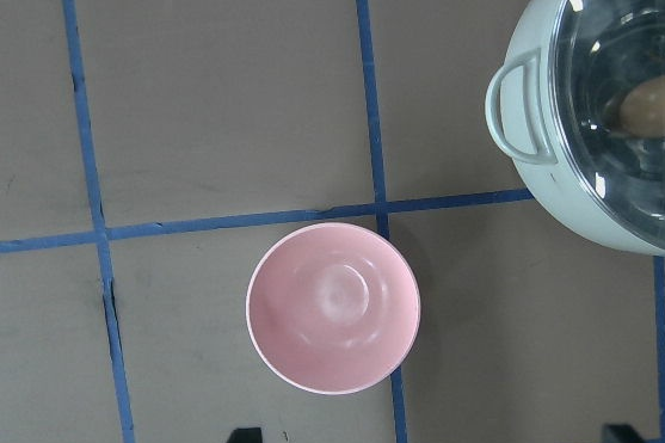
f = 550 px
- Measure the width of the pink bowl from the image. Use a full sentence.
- From the image, the width of the pink bowl is estimated at 133 mm.
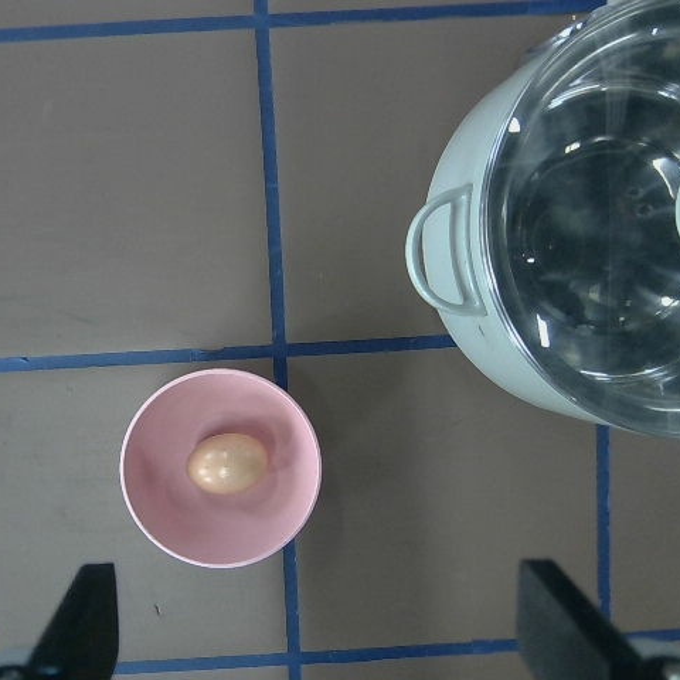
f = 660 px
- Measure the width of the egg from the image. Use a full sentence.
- From the image, the width of the egg is estimated at 56 mm.
